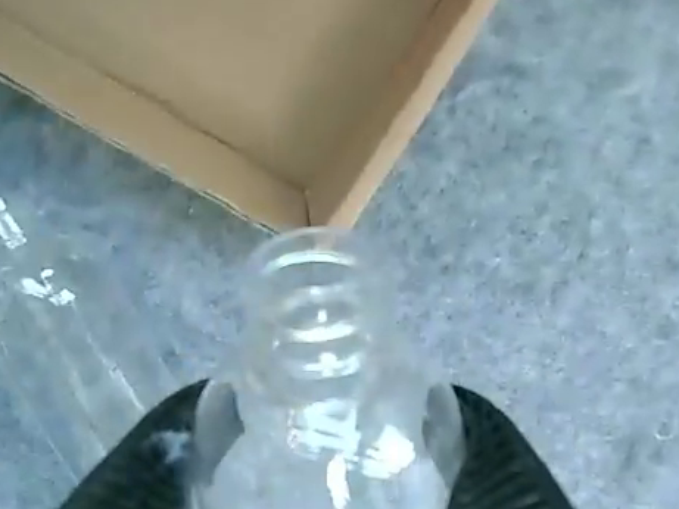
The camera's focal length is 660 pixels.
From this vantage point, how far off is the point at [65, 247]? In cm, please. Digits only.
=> 22.0
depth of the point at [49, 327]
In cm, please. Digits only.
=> 23.0
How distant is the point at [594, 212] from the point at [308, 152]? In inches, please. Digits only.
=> 3.6
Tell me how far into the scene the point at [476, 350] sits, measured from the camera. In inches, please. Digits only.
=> 9.0
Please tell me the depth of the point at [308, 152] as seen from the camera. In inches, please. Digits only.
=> 8.1
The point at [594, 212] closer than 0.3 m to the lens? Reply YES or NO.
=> YES.
